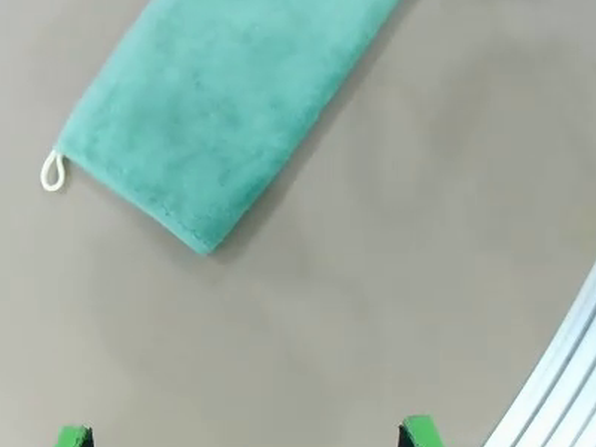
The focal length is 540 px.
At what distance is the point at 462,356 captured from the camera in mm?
369

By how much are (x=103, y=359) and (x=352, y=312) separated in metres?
0.196

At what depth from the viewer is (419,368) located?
371mm

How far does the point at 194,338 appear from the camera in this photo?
0.390m

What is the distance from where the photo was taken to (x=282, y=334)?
1.258 ft

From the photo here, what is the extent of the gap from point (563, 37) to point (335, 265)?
0.265m

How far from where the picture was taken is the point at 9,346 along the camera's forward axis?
0.404m

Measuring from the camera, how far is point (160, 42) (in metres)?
0.419

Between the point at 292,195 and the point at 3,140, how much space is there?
0.862 ft

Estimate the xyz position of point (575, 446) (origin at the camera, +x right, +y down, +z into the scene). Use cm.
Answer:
(29.5, 22.0, 47.7)

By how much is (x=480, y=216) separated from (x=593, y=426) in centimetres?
29.2

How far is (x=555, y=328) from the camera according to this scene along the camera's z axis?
364mm

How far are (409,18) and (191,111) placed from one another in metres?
0.186

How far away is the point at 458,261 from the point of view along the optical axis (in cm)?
37.7

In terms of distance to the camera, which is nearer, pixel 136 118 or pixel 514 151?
pixel 514 151

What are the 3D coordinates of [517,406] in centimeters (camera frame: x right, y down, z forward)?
(22.2, 17.5, 48.7)

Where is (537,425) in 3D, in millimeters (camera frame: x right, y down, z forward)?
(246, 195, 483)

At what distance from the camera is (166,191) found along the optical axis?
40.4 centimetres

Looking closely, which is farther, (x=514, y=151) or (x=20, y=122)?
(x=20, y=122)

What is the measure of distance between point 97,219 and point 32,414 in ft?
0.578

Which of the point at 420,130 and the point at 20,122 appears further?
the point at 20,122
